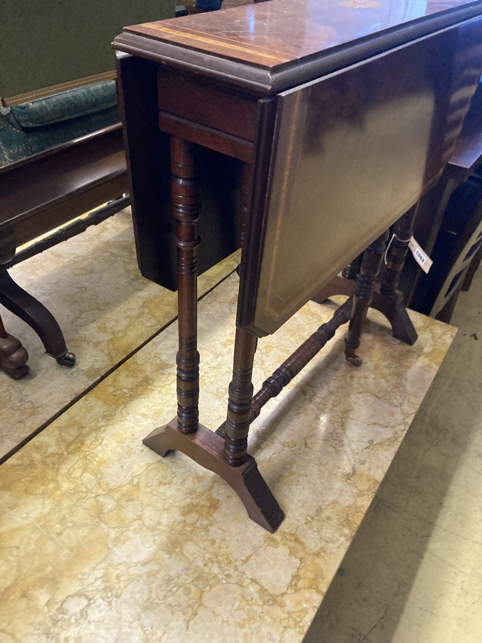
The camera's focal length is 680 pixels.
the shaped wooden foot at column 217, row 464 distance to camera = 1.30 m.
